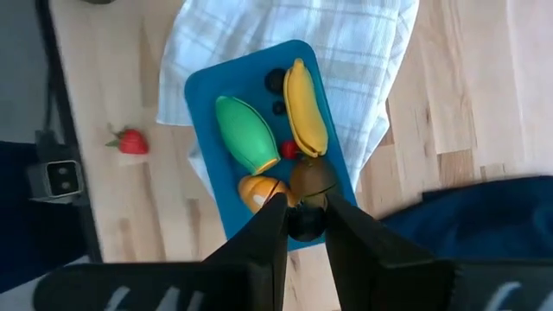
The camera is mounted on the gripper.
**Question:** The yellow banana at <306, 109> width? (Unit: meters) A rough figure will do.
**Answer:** 0.03 m.

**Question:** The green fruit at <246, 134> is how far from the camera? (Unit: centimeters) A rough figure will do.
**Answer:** 28 cm.

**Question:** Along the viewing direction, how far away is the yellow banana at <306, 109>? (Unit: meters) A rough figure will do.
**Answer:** 0.28 m.

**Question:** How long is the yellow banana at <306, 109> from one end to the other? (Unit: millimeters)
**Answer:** 93 mm.

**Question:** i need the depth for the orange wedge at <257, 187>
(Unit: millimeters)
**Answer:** 296 mm.

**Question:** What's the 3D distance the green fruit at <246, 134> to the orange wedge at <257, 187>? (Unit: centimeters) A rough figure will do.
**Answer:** 6 cm.

